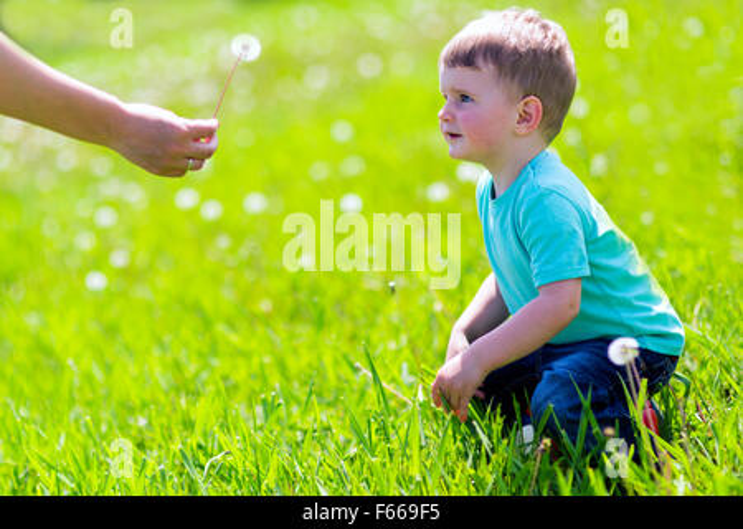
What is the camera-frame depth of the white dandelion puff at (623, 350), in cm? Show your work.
Edges: (607, 351), (638, 351)
True span parallel to the image plane: about 6.4 cm
Span in the image = 638 - 607 = 31 px
Focal length: about 1620 px
Distance = focal length * true span / span in the image = 1620 * 6.4 / 31 = 334.5 cm
